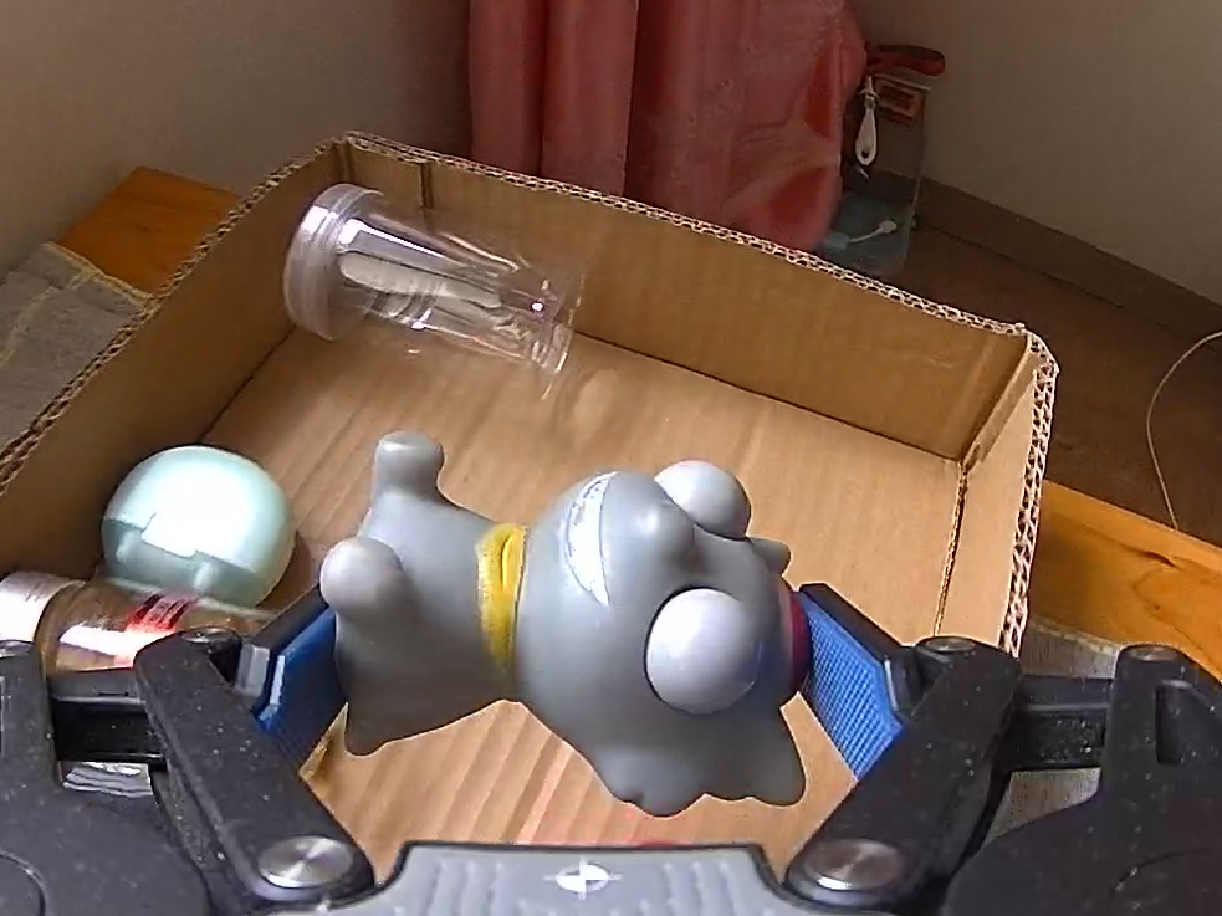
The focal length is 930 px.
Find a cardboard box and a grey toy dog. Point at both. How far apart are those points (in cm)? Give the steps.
Cardboard box: pixel (878, 421), depth ~ 30.2 cm
Grey toy dog: pixel (650, 629), depth ~ 11.4 cm
Gap in the image plane ~ 9.3 cm
Depth gap = 30.2 - 11.4 = 18.8 cm
Distance = sqrt(gap in the image plane**2 + depth gap**2) = sqrt(9.3**2 + 18.8**2) = 21.0 cm
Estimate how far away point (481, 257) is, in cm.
28.5
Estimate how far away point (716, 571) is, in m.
0.117
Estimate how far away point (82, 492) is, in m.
0.240
